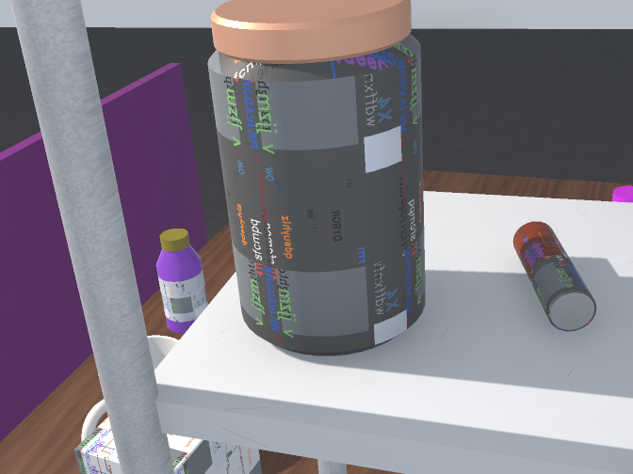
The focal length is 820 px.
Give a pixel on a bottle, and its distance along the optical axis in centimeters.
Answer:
(180, 280), 87.1 centimeters

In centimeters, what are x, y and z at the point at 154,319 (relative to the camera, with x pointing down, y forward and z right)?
(9.4, 93.2, -18.4)

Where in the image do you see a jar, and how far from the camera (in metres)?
[322, 168], 0.312 metres

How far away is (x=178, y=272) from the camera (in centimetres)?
86.7

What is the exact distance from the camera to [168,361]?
1.191 feet

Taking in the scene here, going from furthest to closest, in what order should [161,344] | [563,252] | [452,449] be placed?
[161,344] > [563,252] > [452,449]

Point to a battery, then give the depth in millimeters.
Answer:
(554,277), 364 millimeters

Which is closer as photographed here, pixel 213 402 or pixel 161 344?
pixel 213 402

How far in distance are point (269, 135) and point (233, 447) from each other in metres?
0.277

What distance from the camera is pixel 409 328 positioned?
14.66 inches

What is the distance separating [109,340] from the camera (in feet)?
1.037

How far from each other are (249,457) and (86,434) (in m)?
0.175

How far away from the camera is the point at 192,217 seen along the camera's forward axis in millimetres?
1440

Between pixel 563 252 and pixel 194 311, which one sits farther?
pixel 194 311

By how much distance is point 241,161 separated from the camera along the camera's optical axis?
0.325 metres

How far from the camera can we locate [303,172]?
12.34 inches

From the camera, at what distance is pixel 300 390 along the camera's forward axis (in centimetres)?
33.7

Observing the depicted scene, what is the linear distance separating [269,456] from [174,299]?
238 millimetres

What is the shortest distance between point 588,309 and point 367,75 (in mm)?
145

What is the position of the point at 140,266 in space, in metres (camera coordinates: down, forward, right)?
(0.047, 1.299, -0.279)
